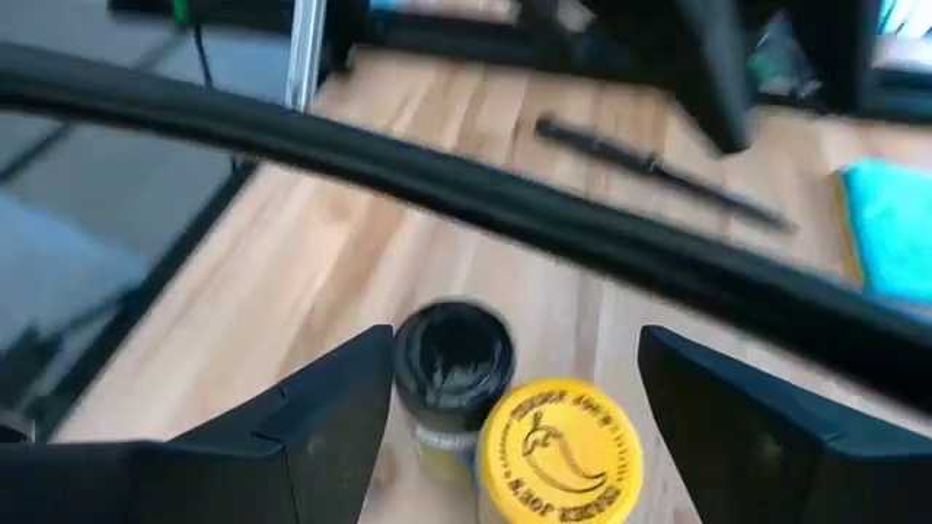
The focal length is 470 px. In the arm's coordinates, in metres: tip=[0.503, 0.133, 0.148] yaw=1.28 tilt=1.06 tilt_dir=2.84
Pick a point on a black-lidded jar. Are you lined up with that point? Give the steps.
Black-lidded jar: at (455, 350)
Where the gripper would land if lowered vertically: (507, 422)
Error right in the picture ≈ -0.017 m
Error up in the picture ≈ 0.025 m
Picture right, in the arm's axes = (cos(yaw), sin(yaw)) = (cos(1.28), sin(1.28)) = (0.287, 0.958)
Picture up, in the arm's axes = (-sin(yaw), cos(yaw)) = (-0.958, 0.287)
Move = error right · picture right + error up · picture up = -0.017 · (0.287, 0.958) + 0.025 · (-0.958, 0.287) = (-0.029, -0.009) m
Goal = tip + move = (0.503, 0.133) + (-0.029, -0.009) = (0.474, 0.124) m
Length of the move = √((-0.029)² + (-0.009)²) = 0.030 m
Lined up (within 0.02 m)? 0.030 ≥ 0.02, so no
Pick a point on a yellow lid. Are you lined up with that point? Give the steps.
Yellow lid: at (561, 467)
Where the gripper would land if lowered vertically: (507, 422)
Error right in the picture ≈ 0.014 m
Error up in the picture ≈ -0.013 m
Picture right, in the arm's axes = (cos(yaw), sin(yaw)) = (cos(1.28), sin(1.28)) = (0.287, 0.958)
Picture up, in the arm's axes = (-sin(yaw), cos(yaw)) = (-0.958, 0.287)
Move = error right · picture right + error up · picture up = 0.014 · (0.287, 0.958) + (-0.013) · (-0.958, 0.287) = (0.016, 0.010) m
Goal = tip + move = (0.503, 0.133) + (0.016, 0.010) = (0.519, 0.143) m
Length of the move = √(0.016² + 0.010²) = 0.019 m
Lined up (within 0.02 m)? 0.019 < 0.02, so yes
